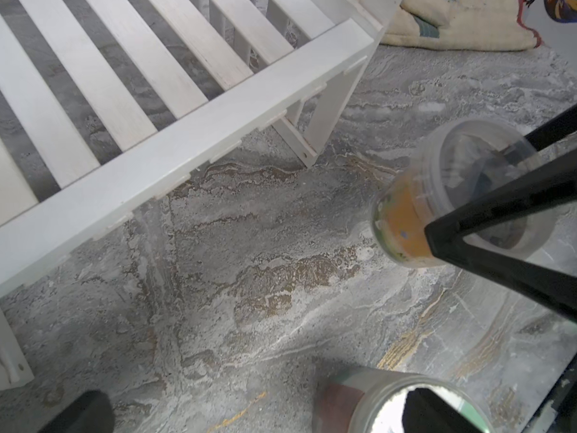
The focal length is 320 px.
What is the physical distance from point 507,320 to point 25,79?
0.388 meters

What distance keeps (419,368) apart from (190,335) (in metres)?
0.189

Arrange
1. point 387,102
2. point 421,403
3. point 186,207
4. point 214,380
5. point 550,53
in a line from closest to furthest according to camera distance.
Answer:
point 421,403, point 214,380, point 186,207, point 387,102, point 550,53

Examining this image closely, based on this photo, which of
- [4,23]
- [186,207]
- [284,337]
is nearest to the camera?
[4,23]

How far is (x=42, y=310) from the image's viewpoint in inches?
9.05

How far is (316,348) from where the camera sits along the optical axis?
0.860 feet

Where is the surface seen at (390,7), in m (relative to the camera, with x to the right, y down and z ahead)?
(0.052, -0.103, 0.178)

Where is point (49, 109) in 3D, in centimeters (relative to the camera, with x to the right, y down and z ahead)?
(-11.6, -4.9, 14.7)

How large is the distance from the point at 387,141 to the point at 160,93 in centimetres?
24.7

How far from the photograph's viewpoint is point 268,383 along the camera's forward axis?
24.6 cm

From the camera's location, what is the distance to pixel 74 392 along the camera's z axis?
21.7 cm

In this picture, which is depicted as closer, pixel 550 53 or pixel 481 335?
pixel 481 335

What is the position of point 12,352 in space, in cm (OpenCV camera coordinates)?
(-19.5, 9.0, 20.6)

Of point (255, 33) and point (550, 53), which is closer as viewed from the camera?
point (255, 33)

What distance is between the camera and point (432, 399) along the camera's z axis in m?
0.093

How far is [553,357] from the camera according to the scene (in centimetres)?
29.8

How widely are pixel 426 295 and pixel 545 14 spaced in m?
0.452

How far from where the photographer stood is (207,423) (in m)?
0.229

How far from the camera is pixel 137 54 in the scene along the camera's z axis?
169 mm

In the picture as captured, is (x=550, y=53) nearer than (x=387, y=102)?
No

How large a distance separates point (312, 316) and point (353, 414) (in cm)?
9.2

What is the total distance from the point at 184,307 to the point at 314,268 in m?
0.114

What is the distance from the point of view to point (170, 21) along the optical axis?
0.598ft
